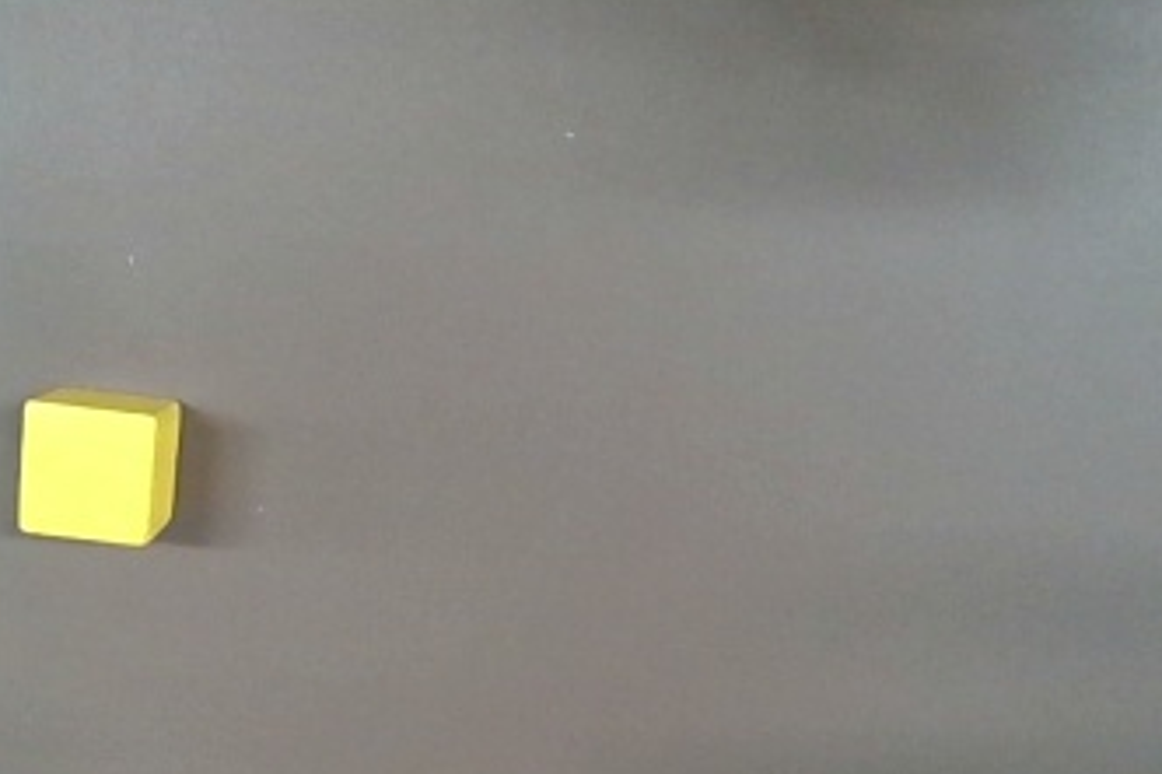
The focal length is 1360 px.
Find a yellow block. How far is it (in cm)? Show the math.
Location: (99, 467)
Endpoints: (90, 540), (106, 393)
Size in the image = √((106 - 90)² + (540 - 393)²) = 148 px
Actual size ≈ 5.4 cm
Depth = focal length × actual size / size in the image = 1360 × 5.4 / 148 = 49.6 cm
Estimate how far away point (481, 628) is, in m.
0.55
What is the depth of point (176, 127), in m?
0.51
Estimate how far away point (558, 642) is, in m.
0.55
